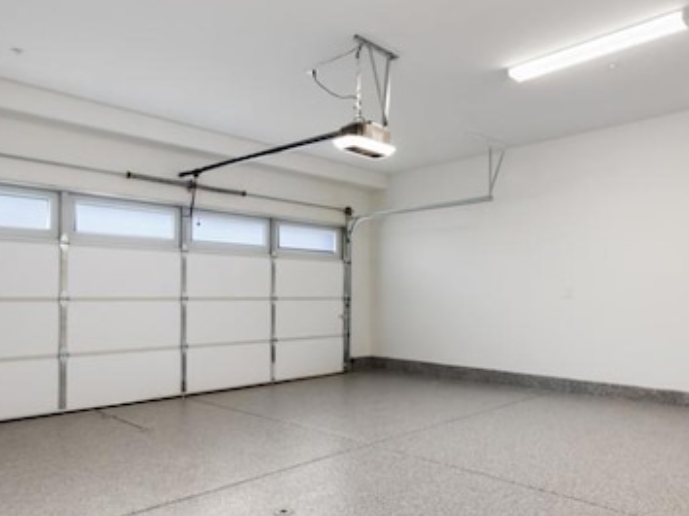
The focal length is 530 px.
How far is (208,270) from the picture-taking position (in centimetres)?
659

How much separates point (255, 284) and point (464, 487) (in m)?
4.53

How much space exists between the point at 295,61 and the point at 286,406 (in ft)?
11.1

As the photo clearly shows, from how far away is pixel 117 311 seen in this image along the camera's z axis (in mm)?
5857

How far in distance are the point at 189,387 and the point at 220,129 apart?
3011 mm

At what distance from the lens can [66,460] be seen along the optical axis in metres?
3.81

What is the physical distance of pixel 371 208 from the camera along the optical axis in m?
8.53

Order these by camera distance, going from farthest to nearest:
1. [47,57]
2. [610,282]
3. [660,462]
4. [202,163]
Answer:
[202,163]
[610,282]
[47,57]
[660,462]

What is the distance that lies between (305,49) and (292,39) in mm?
162

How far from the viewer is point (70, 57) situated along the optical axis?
176 inches

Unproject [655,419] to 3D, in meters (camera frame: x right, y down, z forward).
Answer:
(2.84, 1.48, 4.50)

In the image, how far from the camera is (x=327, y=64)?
4.39m

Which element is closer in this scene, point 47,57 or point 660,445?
point 660,445

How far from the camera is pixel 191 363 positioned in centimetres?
636

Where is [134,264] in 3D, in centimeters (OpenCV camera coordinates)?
(-226, 10, 601)

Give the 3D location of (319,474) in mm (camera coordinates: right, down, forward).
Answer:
(-152, 1408, 3366)

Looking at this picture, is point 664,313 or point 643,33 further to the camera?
point 664,313

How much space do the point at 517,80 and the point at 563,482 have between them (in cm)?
322

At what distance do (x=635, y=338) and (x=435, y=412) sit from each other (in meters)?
2.36

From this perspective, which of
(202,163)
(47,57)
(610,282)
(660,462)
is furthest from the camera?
(202,163)

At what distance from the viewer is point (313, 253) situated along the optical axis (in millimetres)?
7811

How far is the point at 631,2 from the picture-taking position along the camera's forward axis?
3.28 meters

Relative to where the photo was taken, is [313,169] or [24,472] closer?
[24,472]
